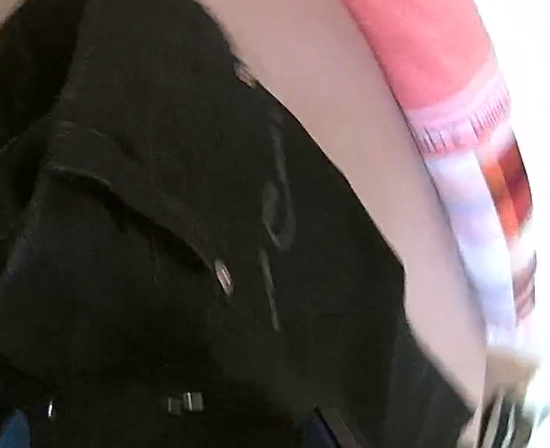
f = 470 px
Of the two, the point at x=457, y=113 and the point at x=30, y=59, the farther is the point at x=457, y=113.
Weighing the point at x=407, y=197 against the point at x=522, y=130 for camera distance, the nearer is the point at x=407, y=197.
In camera coordinates, the point at x=489, y=103 has a depth of 558 millimetres.
The picture puts the point at x=452, y=111 at a depth of 557 millimetres.
Seen from the camera, the point at x=497, y=161 lies at a depth of 602 millimetres.
